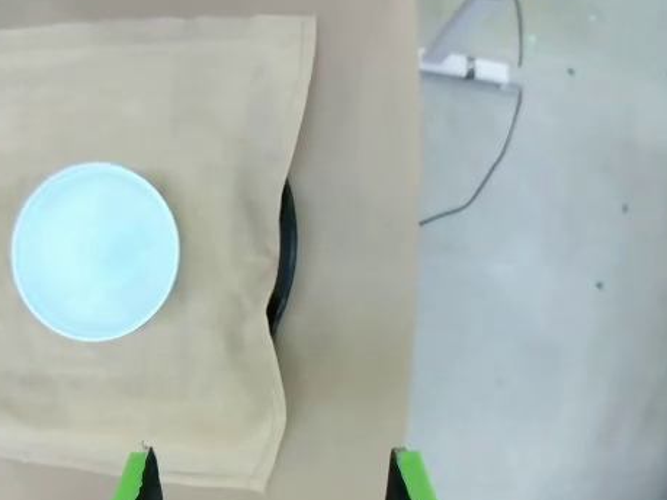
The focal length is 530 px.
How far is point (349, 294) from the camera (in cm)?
37.8
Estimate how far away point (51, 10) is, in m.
0.35
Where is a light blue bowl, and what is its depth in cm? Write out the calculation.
Pixel: (95, 253)
Edges: (95, 163), (95, 340)
Apparent size = 340 − 163 = 177 px
Actual size ≈ 11.3 cm
Depth = focal length × actual size / apparent size = 530 × 11.3 / 177 = 33.8 cm
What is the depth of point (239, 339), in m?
0.37
